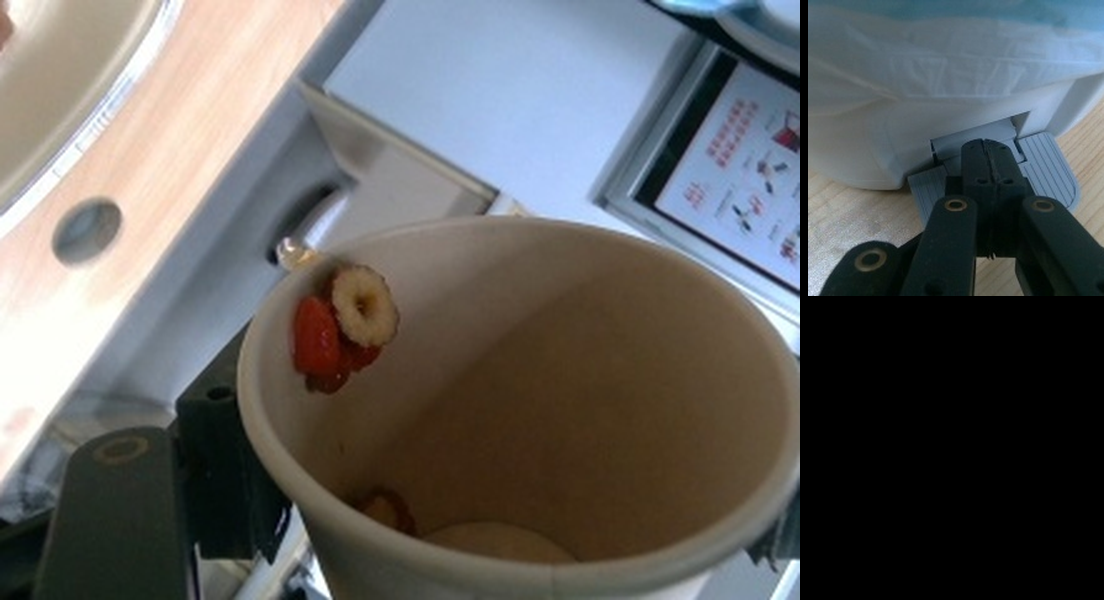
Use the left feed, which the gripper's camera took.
depth of the cup seen at 615,376: 108 mm
point 20,378 to the cup seen at 615,376 straight line: 415 mm
camera range to point 648,283: 92 mm
viewer distance to point 20,378: 390 mm
point 371,158 distance from viewpoint: 1745 mm
depth to point 103,565: 51 mm
